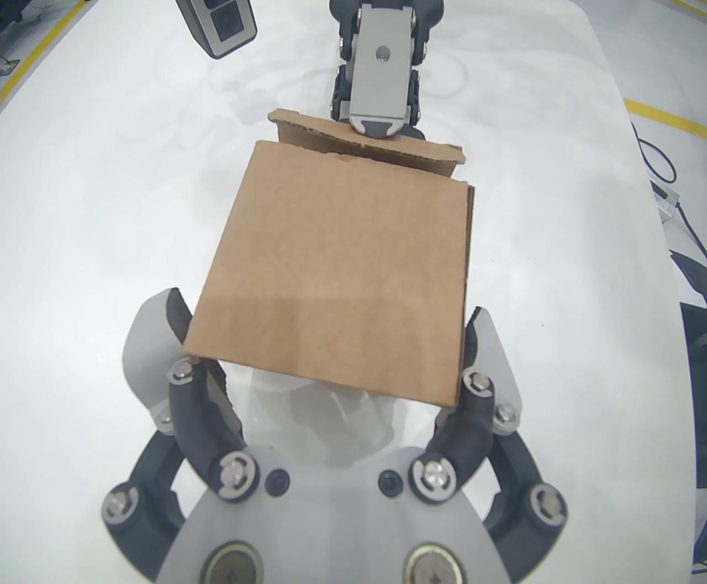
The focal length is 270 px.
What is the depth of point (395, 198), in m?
0.095
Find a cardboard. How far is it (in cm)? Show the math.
Position in the image: (337, 276)
Edge pixels: (225, 229), (466, 280)
Size in pixels = √((466 − 225)² + (280 − 229)²) = 246 px
Real size ≈ 8.4 cm
Depth = focal length × real size / size in pixels = 270 × 8.4 / 246 = 9.2 cm
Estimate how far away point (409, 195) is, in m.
0.096
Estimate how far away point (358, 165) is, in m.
0.098
